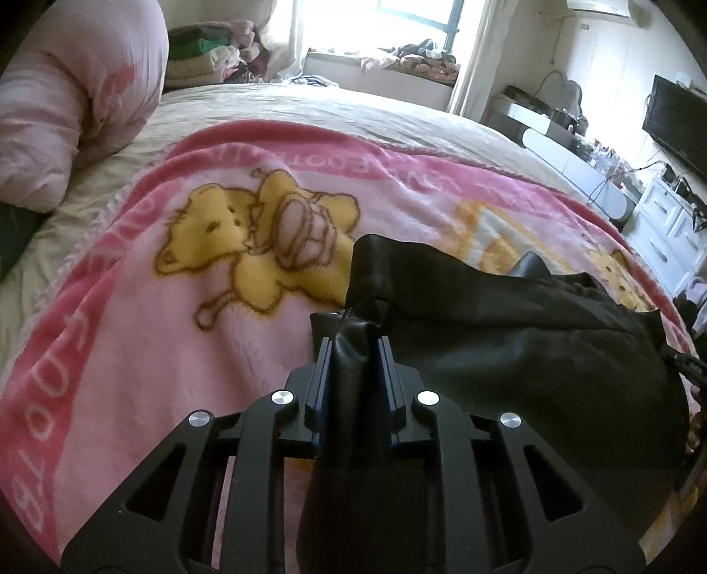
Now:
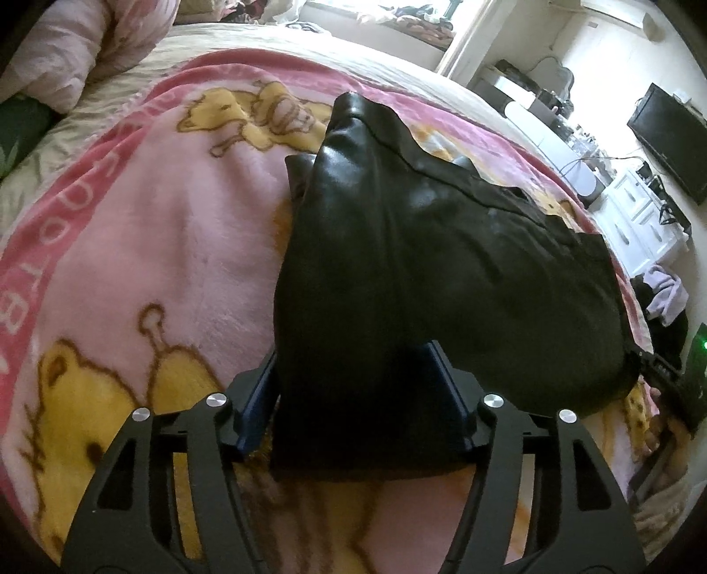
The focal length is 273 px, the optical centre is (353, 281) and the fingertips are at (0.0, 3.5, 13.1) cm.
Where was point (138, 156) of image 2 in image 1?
[109, 321]
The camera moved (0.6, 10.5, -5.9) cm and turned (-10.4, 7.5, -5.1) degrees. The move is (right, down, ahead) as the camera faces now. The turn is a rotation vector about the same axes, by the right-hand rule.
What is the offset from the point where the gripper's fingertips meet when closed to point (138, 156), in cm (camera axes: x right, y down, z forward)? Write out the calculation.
Same point in image 1: (109, 321)
Lens distortion: noticeable, but triangulation still works here
Without the rotation = (109, 321) rotated by (10.4, -7.5, 5.1) degrees = (36, 247)
Disparity in x = 36 - 138 = -102 px
Pixels from centre = 36 - 353 = -317 px
Depth = (focal length * move right - pixels from centre * move ahead) / disparity = (273 * 0.6 - (-317) * (-5.9)) / (-102) = (163.8 - 1870.3) / (-102) = -1706.5 / (-102) = 16.7 cm
Right of the camera ≈ -19.2 cm
Down from the camera ≈ -11.1 cm
From the fingertips = (right, down, depth) - fingertips = (-19.2, -11.1, 16.7) - (0.0, 3.5, 13.1) = (-19.2, -14.6, 3.6) cm
Between the fingers? no
